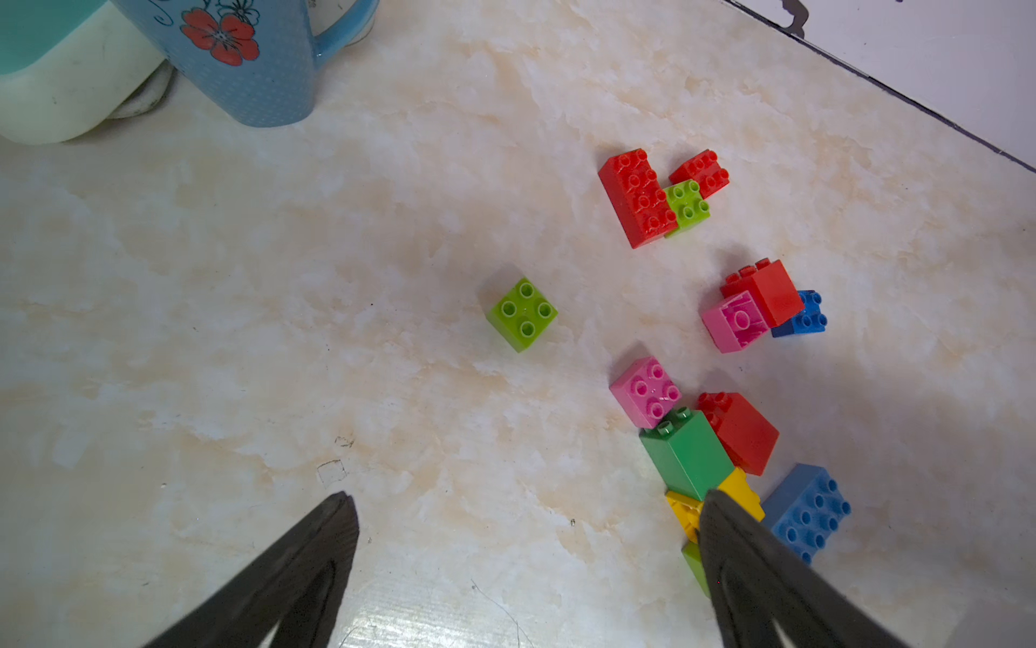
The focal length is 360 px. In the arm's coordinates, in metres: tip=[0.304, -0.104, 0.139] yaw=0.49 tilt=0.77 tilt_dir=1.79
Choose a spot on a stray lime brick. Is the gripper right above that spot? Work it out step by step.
Stray lime brick: at (521, 314)
Spot straight below the gripper: (468, 461)
Error right in the image ≈ 0.028 m
Error up in the image ≈ 0.080 m
Image right, in the arm's axes = (cos(yaw), sin(yaw)) = (cos(0.49), sin(0.49)) = (0.882, 0.471)
Image up, in the arm's axes = (-sin(yaw), cos(yaw)) = (-0.471, 0.882)
Move = error right × image right + error up × image up = 0.028 × (0.882, 0.471) + 0.080 × (-0.471, 0.882) = (-0.013, 0.084) m
Goal = tip + move = (0.304, -0.104) + (-0.013, 0.084) = (0.291, -0.020) m
Distance to move = √((-0.013)² + 0.084²) = 0.085 m
Lined up (within 0.02 m)? 0.085 ≥ 0.02, so no
